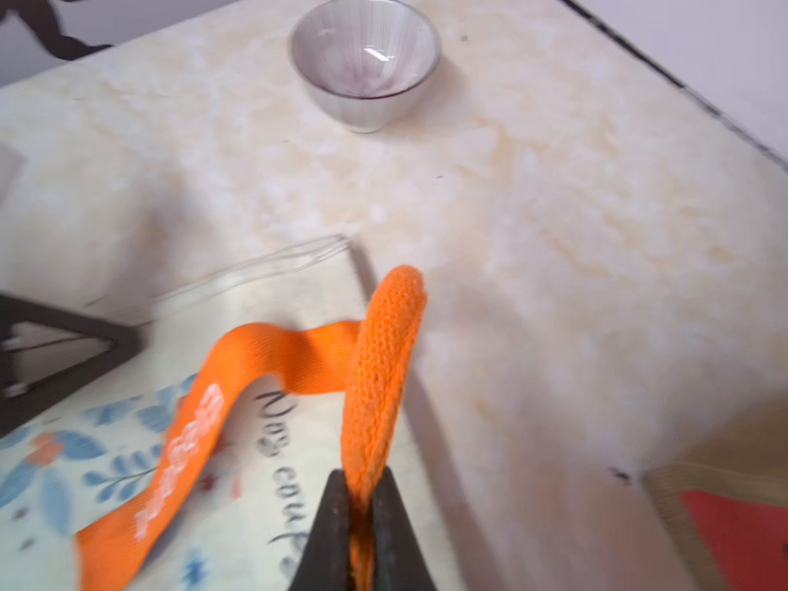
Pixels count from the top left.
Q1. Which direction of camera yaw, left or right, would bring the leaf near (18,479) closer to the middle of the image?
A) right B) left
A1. B)

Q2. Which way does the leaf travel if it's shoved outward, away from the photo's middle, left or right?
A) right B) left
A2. B)

